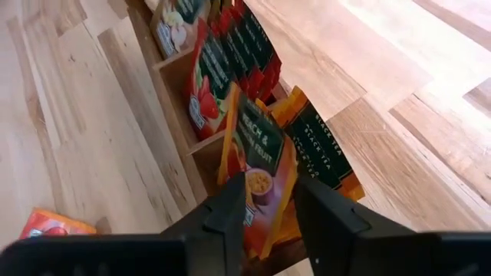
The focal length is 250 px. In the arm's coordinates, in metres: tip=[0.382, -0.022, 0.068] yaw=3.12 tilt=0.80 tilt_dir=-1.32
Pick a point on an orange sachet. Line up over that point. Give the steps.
Orange sachet: pixel (257, 180)
Spot straight below the gripper: (275, 181)
Error right in the image ~ -0.010 m
Error up in the image ~ 0.002 m
Image right, in the arm's axes = (cos(yaw), sin(yaw)) = (cos(3.12), sin(3.12)) = (-1.000, 0.022)
Image up, in the arm's axes = (-sin(yaw), cos(yaw)) = (-0.022, -1.000)
Move = error right * image right + error up * image up = -0.010 * (-1.000, 0.022) + 0.002 * (-0.022, -1.000) = (0.010, -0.002) m
Target = tip + move = (0.382, -0.022) + (0.010, -0.002) = (0.392, -0.024) m
Distance to move = sqrt(0.010**2 + (-0.002)**2) = 0.010 m
Lined up before moving (within 0.02 m)? 0.010 < 0.02, so yes
